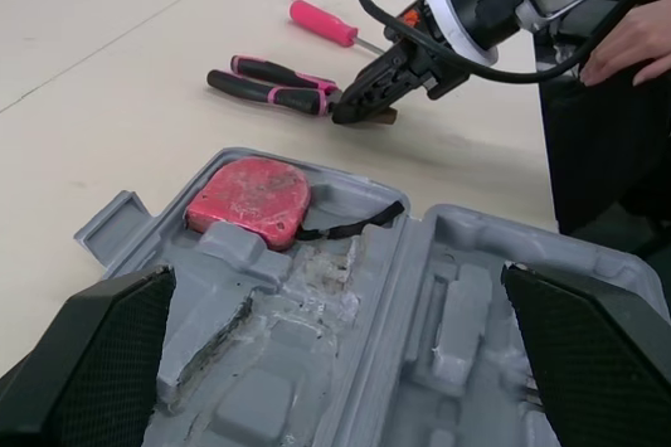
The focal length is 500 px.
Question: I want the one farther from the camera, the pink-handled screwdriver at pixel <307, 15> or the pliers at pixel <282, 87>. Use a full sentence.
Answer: Of the pink-handled screwdriver at pixel <307, 15> and the pliers at pixel <282, 87>, the one sitting further away is the pink-handled screwdriver.

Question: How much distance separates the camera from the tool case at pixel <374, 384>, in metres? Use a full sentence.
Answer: The z-distance from the camera to the tool case at pixel <374, 384> is 0.195 metres.

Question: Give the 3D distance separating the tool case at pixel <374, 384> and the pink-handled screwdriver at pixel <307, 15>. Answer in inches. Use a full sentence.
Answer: Between the tool case at pixel <374, 384> and the pink-handled screwdriver at pixel <307, 15>, the distance is 17.1 inches.

